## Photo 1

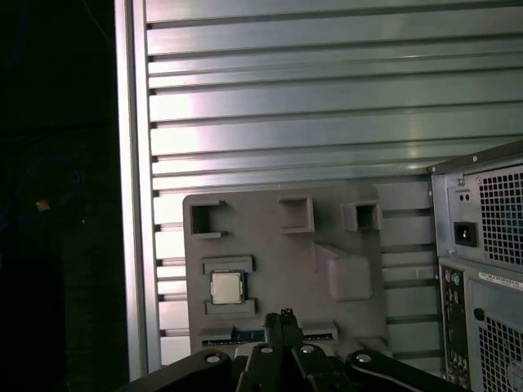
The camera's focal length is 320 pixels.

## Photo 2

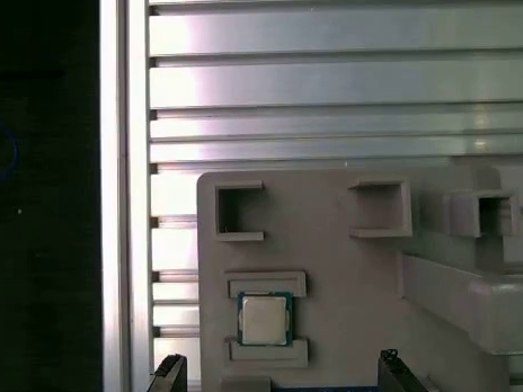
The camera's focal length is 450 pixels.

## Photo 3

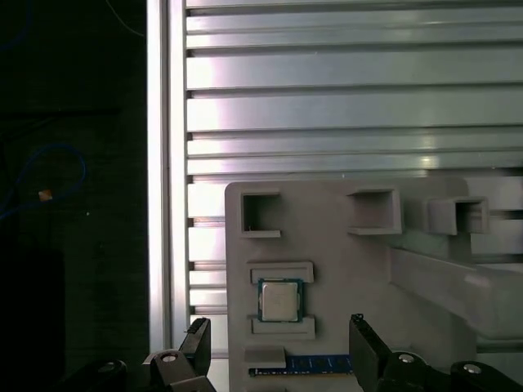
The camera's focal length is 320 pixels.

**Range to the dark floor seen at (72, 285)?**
1146 millimeters.

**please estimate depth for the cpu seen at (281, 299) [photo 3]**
272 millimeters.

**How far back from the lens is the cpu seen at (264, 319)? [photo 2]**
304 millimeters.

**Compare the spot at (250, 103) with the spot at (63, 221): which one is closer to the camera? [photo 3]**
The spot at (250, 103).

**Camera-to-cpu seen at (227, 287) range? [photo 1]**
347 millimeters.

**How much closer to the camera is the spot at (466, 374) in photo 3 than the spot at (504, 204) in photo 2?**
196 millimeters.

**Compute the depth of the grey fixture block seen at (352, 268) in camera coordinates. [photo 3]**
286 millimeters.

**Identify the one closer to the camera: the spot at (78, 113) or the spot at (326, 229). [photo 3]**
The spot at (326, 229).

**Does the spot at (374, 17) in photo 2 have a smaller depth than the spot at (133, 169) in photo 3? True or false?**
True.

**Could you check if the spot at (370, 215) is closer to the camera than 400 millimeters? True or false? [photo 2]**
True.

